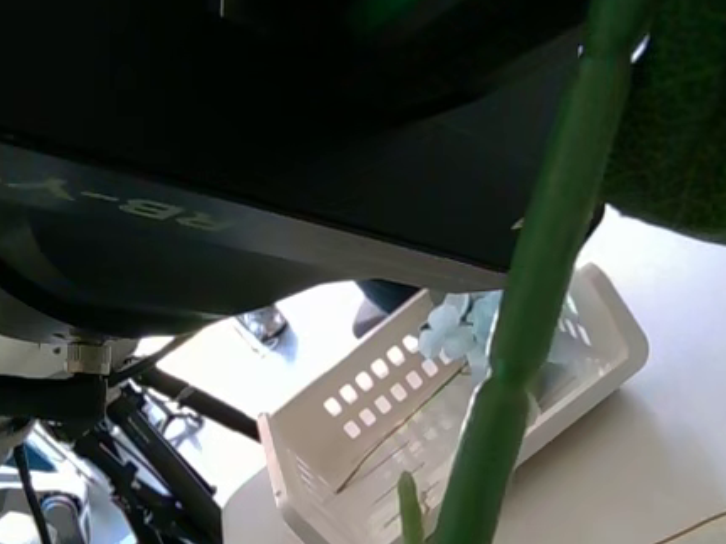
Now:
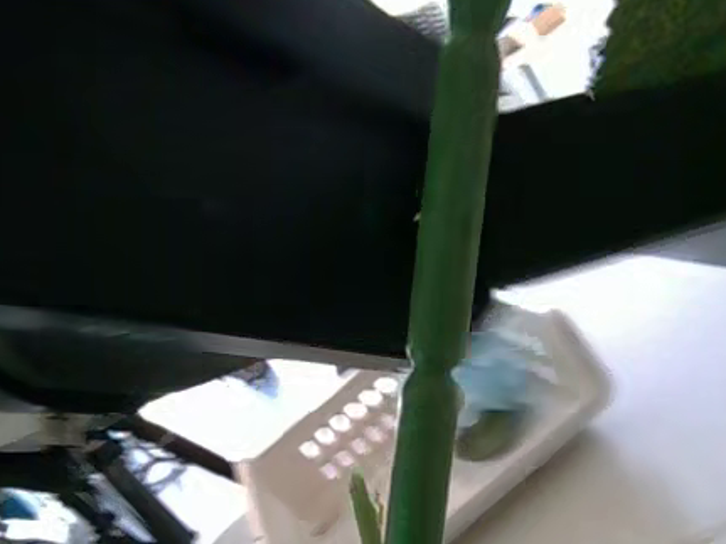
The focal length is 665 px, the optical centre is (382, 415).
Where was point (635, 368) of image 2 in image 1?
[672, 327]
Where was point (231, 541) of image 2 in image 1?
[249, 496]
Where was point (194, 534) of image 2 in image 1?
[212, 489]
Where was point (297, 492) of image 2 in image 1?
[317, 448]
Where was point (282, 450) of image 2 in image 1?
[303, 405]
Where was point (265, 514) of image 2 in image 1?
[284, 469]
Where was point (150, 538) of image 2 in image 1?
[167, 492]
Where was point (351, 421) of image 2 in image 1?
[376, 380]
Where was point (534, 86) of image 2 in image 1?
hidden
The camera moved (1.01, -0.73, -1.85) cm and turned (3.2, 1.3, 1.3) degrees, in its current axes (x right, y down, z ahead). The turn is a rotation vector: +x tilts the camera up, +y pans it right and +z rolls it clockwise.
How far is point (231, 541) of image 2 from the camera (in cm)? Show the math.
Match in image 1: (249, 496)
Lens distortion: small
With the camera's turn undone = (249, 496) rotated by (-3.2, -1.3, -1.3) degrees = (234, 538)
Parallax in x = 234 - 231 = 3 px, too small to triangulate
Depth by eye: about 95.1 cm
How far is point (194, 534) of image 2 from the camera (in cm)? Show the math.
Match in image 1: (212, 489)
Lens distortion: small
With the camera's turn undone = (212, 489) rotated by (-3.2, -1.3, -1.3) degrees = (197, 532)
Parallax in x = 197 - 194 = 3 px, too small to triangulate
Depth by eye: about 107.1 cm
